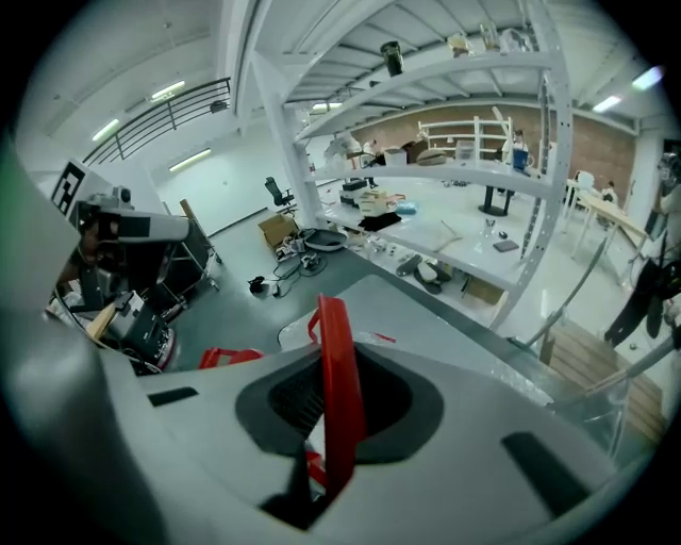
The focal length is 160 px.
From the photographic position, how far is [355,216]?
4.674 ft

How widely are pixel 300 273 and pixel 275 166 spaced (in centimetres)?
484.6

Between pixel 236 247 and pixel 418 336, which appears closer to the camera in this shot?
pixel 418 336

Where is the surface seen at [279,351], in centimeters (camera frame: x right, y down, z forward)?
(-39.0, 51.9, 89.0)

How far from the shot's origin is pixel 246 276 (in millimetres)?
1701

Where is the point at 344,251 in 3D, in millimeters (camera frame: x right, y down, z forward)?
(17, -160, 1582)

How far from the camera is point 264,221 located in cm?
226.2

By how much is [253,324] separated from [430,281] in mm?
1372

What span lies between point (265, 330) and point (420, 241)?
118.9 centimetres

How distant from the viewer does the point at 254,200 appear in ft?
15.11

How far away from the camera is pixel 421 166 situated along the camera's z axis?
616 mm

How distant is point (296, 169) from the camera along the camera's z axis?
156.7 centimetres

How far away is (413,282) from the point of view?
1.22 meters

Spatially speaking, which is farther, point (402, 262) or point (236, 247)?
point (236, 247)

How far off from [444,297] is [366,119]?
1667mm

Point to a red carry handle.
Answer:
[335, 350]

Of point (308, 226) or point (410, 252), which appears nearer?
point (410, 252)

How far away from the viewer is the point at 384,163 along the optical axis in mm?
857
